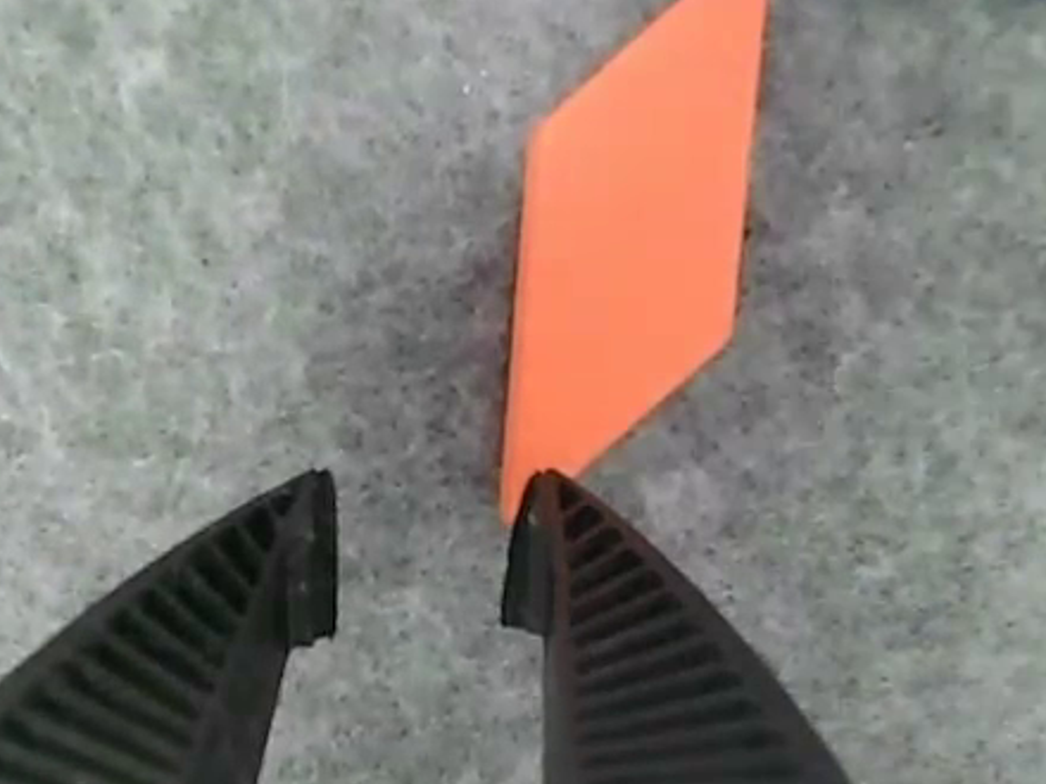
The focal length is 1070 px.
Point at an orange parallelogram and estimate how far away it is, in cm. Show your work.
Location: (635, 179)
Opposite edges: (523, 215), (741, 237)
Apparent size = √((741 − 523)² + (237 − 215)²) = 219 px
Real size ≈ 2.6 cm
Distance = focal length × real size ÷ apparent size = 1070 × 2.6 ÷ 219 = 12.7 cm
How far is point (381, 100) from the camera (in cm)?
13.1
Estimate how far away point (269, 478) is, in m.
0.136
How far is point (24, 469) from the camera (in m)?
0.135
